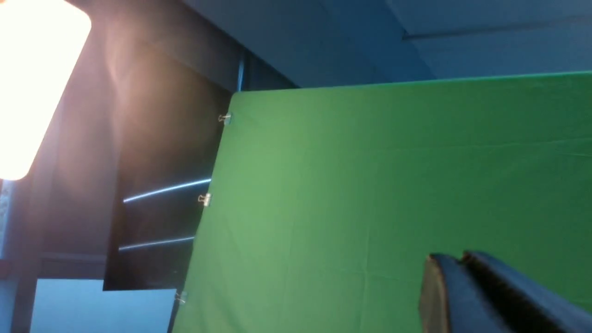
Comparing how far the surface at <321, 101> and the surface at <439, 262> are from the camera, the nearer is the surface at <439, 262>.
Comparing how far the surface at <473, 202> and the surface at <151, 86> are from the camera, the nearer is the surface at <473, 202>.
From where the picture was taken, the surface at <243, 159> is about 1.015 m away.
